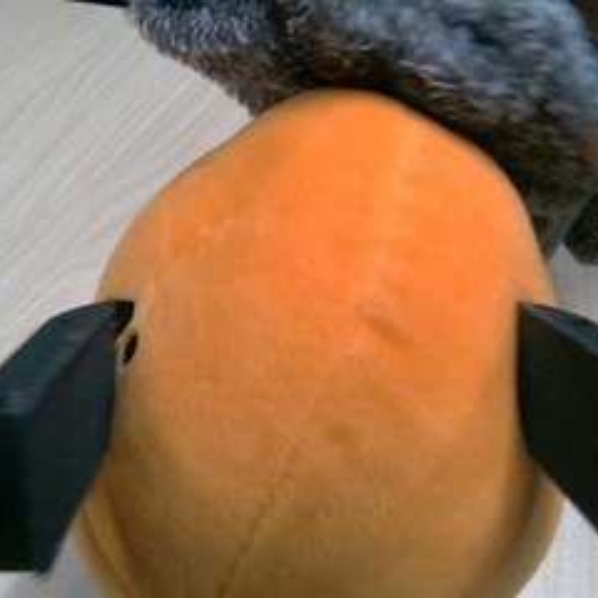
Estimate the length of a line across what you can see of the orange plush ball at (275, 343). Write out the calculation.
Real span: about 6.4 cm
Endpoints: (125, 343), (514, 343)
Apparent span = 514 - 125 = 389 px
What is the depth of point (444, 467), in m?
0.077
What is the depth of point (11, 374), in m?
0.068
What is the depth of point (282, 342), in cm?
7.7
